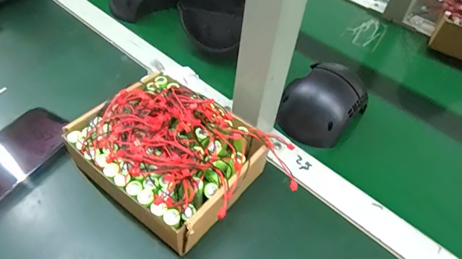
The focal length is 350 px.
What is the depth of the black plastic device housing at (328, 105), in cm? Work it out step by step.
Opposite edges: (350, 70), (291, 138)
Real size: about 11.3 cm
Size in pixels = sqrt((350 - 291)^2 + (138 - 70)^2) = 90 px
Depth = focal length * real size / size in pixels = 350 * 11.3 / 90 = 43.9 cm
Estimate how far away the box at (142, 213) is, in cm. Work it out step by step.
Opposite edges: (87, 111), (215, 223)
Real size: about 17.3 cm
Size in pixels = sqrt((215 - 87)^2 + (223 - 111)^2) = 170 px
Depth = focal length * real size / size in pixels = 350 * 17.3 / 170 = 35.6 cm
